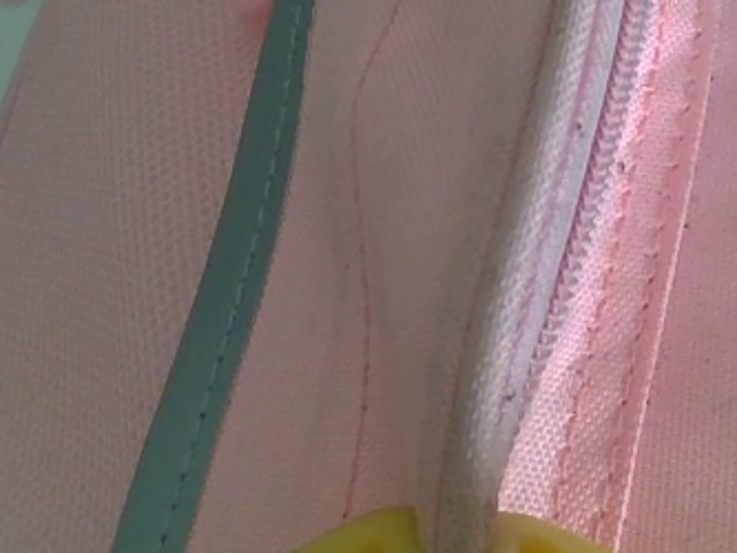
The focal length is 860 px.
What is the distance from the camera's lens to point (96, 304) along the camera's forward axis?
14.4 centimetres

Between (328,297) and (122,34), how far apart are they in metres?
0.07

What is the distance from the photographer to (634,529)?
10.5 centimetres

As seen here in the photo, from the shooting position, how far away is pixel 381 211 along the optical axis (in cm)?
11.0

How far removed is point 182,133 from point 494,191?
70 millimetres

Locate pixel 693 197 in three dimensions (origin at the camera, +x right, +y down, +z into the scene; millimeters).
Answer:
(45, -11, 116)

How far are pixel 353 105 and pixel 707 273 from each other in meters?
0.05

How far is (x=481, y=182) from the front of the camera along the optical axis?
0.313 ft

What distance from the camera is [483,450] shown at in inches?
3.11

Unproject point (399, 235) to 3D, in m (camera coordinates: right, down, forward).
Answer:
(0.004, -0.005, 0.106)

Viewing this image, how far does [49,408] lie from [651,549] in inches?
3.73

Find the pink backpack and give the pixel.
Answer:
(162,262)

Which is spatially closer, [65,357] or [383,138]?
[383,138]

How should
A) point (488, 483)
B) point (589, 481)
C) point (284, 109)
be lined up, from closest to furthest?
1. point (488, 483)
2. point (589, 481)
3. point (284, 109)

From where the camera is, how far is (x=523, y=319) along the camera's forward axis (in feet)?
0.27

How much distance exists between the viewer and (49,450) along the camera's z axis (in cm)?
14.2

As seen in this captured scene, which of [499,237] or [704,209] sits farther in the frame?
[704,209]

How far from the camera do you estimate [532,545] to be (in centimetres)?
8.1
